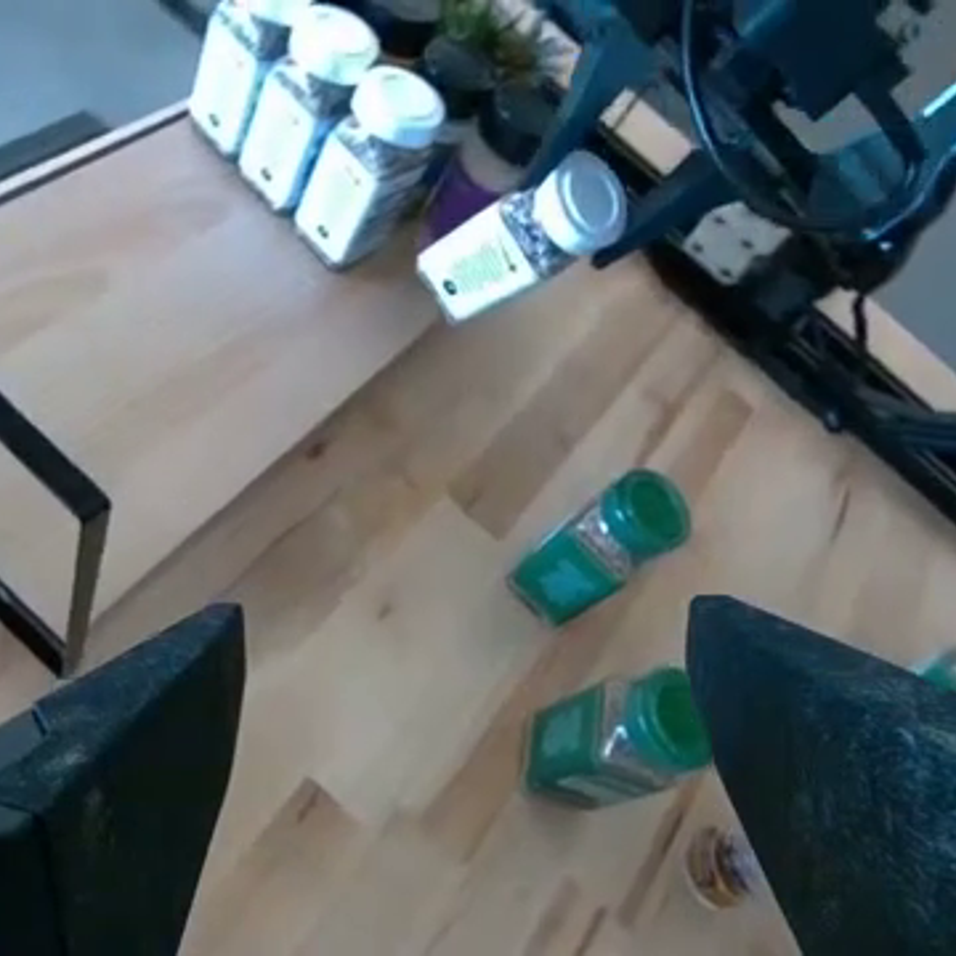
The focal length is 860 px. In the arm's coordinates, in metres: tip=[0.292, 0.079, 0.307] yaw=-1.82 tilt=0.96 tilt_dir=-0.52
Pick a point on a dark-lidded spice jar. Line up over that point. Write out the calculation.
Dark-lidded spice jar: at (628, 527)
Going straight down, the gripper lands at: (134, 904)
Offset right in the picture ≈ 0.197 m
Offset up in the picture ≈ 0.164 m
Picture right, in the arm's axes = (cos(yaw), sin(yaw)) = (cos(-1.82), sin(-1.82)) = (-0.247, -0.969)
Picture up, in the arm's axes = (-sin(yaw), cos(yaw)) = (0.969, -0.247)
Move = offset right × picture right + offset up × picture up = 0.197 × (-0.247, -0.969) + 0.164 × (0.969, -0.247) = (0.110, -0.231) m
Target = tip + move = (0.292, 0.079) + (0.110, -0.231) = (0.402, -0.152) m
Distance to move = √(0.110² + (-0.231)²) = 0.256 m
Lined up before the move (within 0.02 m)? 0.256 ≥ 0.02, so no
